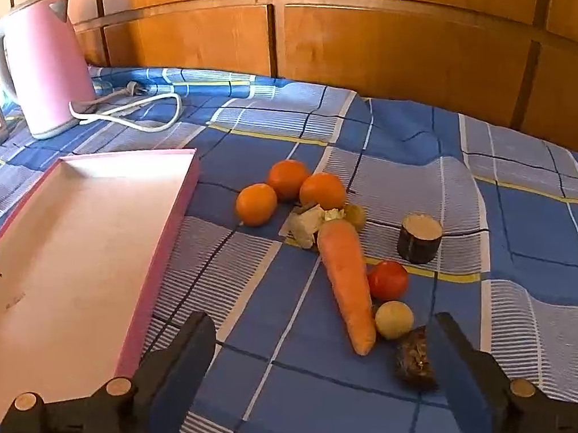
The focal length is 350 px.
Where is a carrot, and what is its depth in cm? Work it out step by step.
Position in the image: (337, 237)
Edges: (333, 291), (367, 281)
Apparent size = sqrt((367 - 333)^2 + (291 - 281)^2) = 35 px
Real size: about 2.4 cm
Distance from the camera = focal length * real size / apparent size = 350 * 2.4 / 35 = 24.0 cm
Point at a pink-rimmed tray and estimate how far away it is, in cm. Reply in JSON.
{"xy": [58, 317], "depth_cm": 20.9}
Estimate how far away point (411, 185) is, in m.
0.356
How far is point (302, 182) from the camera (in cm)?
31.7
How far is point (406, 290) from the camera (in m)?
0.256
